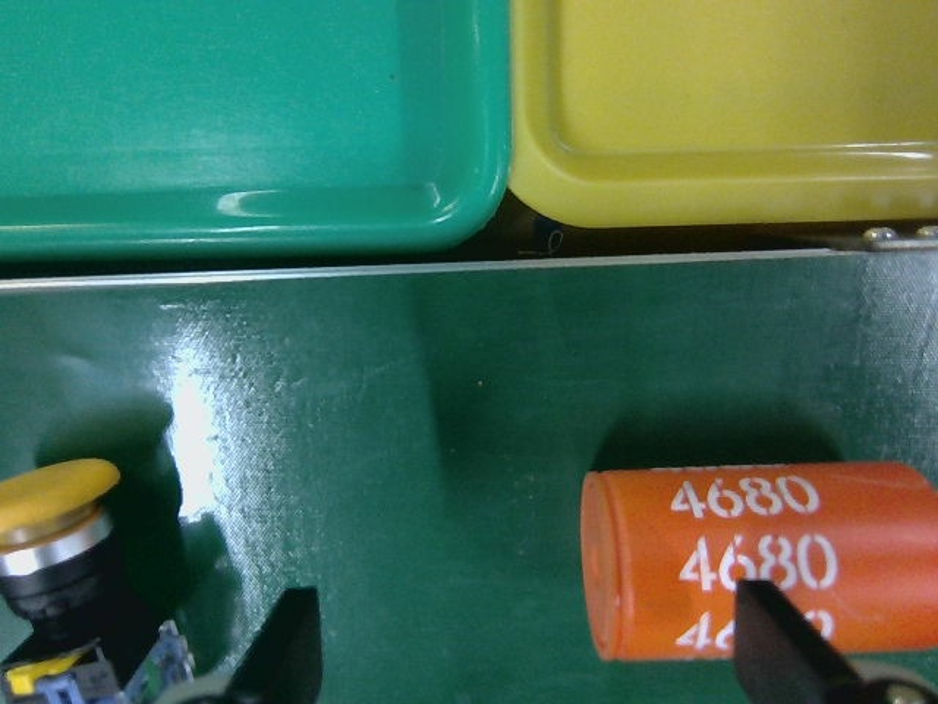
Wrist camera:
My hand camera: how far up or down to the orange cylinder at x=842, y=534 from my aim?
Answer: 15 millimeters up
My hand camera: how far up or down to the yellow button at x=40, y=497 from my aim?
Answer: 20 millimeters up
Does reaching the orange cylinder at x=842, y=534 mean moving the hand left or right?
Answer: right
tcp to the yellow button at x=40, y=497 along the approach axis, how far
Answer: 11 millimeters
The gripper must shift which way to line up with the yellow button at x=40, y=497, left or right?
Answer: left
